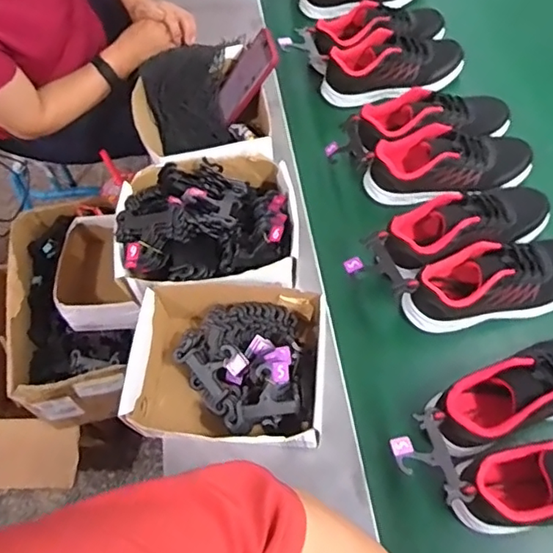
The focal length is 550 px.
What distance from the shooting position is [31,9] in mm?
906

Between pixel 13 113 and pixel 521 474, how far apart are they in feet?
3.161

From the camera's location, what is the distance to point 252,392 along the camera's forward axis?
26.45 inches

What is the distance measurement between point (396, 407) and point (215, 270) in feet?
0.982

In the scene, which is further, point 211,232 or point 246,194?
point 246,194

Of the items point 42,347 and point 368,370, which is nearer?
point 368,370

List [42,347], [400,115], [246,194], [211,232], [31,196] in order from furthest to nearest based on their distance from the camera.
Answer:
[31,196] > [42,347] > [400,115] > [246,194] > [211,232]

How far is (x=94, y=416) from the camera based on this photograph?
1203 mm

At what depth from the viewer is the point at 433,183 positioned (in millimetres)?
827

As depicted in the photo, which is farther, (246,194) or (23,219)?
(23,219)

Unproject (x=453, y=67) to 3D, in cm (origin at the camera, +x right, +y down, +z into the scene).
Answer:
(31.1, -36.8, 96.7)

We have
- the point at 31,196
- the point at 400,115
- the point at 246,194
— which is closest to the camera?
the point at 246,194

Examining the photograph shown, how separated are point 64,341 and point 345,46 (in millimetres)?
783

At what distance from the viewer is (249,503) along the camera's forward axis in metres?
0.336

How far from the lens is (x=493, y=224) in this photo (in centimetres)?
75.6

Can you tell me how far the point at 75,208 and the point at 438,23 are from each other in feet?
2.760

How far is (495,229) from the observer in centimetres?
75.9

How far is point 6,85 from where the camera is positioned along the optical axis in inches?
36.34

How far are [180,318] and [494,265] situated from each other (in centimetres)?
43.3

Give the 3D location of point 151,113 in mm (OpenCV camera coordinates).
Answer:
(-210, -274, 922)

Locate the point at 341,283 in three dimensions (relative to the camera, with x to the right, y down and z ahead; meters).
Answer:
(0.094, 0.010, 0.794)

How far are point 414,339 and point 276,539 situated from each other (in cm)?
47.6

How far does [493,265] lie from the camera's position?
0.728 metres
